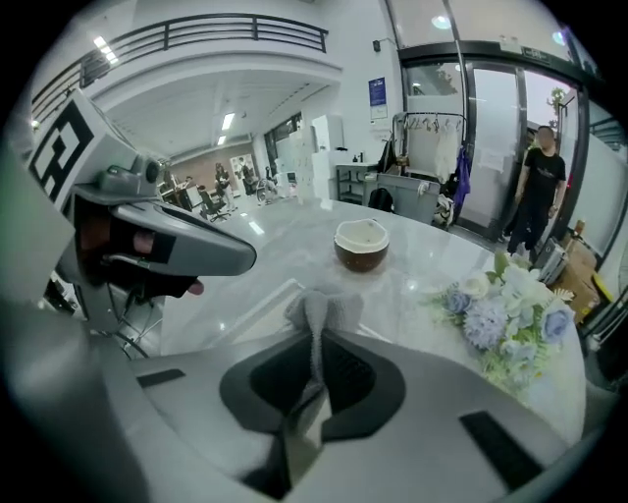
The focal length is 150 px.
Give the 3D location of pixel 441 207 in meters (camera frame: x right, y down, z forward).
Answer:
(1.569, -0.600, 1.509)

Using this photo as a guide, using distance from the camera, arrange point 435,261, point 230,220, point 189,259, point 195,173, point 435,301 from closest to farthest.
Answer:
point 189,259 → point 435,301 → point 435,261 → point 230,220 → point 195,173

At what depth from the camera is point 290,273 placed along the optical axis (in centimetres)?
27.9

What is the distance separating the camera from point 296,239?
1.260 ft

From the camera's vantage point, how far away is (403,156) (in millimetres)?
1769

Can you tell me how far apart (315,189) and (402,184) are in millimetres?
1814

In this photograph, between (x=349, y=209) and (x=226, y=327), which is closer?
(x=226, y=327)

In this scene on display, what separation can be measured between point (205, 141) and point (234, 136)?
90.1 cm

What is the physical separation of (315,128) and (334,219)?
2.972 m

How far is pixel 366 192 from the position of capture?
2085mm

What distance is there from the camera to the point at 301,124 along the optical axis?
290.8 centimetres

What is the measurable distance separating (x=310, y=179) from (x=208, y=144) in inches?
142.15

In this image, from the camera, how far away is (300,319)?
107 mm

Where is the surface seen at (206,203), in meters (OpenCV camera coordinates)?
(-2.505, -1.158, 2.793)

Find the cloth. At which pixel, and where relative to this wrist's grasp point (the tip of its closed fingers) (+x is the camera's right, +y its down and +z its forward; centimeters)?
(321, 307), offset (1.0, -1.5, -0.1)

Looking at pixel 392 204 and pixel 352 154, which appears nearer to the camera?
pixel 392 204

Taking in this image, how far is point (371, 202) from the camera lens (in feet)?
6.165

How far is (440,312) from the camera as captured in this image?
17.2 centimetres
